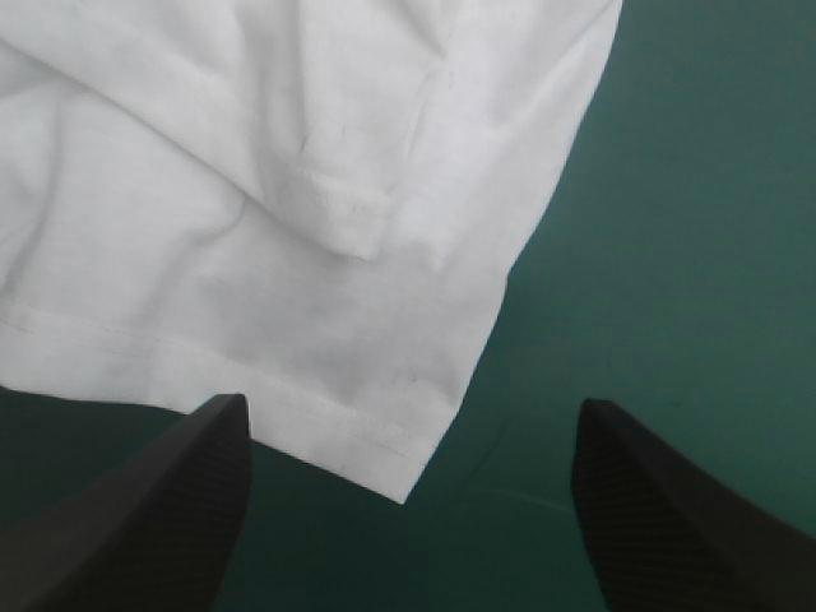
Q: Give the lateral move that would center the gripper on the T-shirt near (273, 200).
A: 0.041 m to the left
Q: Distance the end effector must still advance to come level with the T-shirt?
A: 0.080 m
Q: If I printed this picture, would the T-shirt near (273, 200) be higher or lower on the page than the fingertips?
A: higher
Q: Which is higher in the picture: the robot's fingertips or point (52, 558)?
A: the robot's fingertips
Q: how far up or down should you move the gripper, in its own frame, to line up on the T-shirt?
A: 0.028 m up
